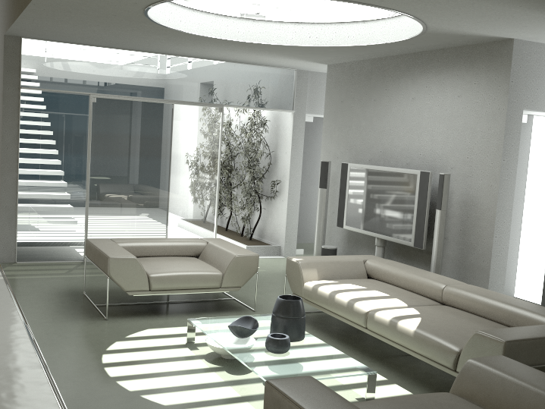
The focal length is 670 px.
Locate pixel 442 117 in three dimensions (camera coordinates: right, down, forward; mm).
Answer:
(1707, -877, 6841)

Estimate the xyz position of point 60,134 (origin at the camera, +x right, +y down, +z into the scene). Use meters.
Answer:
(-2.61, -0.86, 8.19)

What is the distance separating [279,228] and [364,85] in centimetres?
277

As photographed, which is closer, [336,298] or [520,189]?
[336,298]

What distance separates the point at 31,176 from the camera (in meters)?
8.09

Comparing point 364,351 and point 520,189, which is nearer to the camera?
point 364,351

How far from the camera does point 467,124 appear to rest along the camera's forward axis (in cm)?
652

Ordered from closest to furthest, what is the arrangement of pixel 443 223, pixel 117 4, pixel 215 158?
1. pixel 117 4
2. pixel 443 223
3. pixel 215 158

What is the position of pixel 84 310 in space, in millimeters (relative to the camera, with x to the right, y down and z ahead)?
(-1744, 984, 6167)

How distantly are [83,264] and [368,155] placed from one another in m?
3.73

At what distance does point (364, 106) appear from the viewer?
805 centimetres

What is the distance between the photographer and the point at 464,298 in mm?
5369

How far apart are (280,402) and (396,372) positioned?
233 centimetres

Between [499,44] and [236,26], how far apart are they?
2624 millimetres

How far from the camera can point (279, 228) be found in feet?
32.6

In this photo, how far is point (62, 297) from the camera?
21.6 feet

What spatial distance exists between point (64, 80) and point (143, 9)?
287cm

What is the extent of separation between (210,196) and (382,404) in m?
6.10

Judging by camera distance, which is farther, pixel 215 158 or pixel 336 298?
pixel 215 158

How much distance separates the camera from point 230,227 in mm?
11541

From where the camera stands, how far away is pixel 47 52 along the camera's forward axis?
8.02 metres

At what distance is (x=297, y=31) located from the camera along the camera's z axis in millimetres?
7187

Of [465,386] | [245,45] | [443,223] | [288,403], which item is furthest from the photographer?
[245,45]
